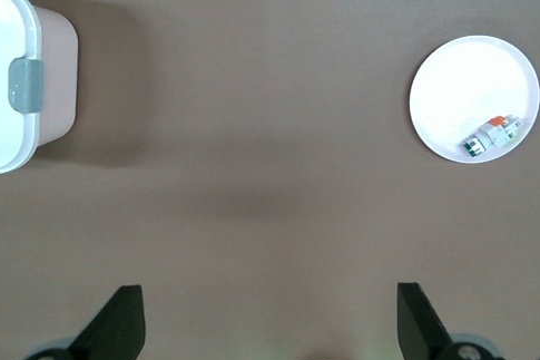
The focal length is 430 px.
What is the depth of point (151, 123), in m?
0.67
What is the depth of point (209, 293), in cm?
71.6
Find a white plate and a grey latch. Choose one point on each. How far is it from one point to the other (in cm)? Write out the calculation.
White plate: pixel (478, 78), depth ~ 62.8 cm
Grey latch: pixel (25, 71), depth ~ 51.1 cm
Offset across the image ~ 59.0 cm
Depth offset = 62.8 - 51.1 = 11.7 cm
Distance = sqrt(offset across the image**2 + depth offset**2) = sqrt(59.0**2 + 11.7**2) = 60.1 cm
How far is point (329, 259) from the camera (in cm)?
69.2
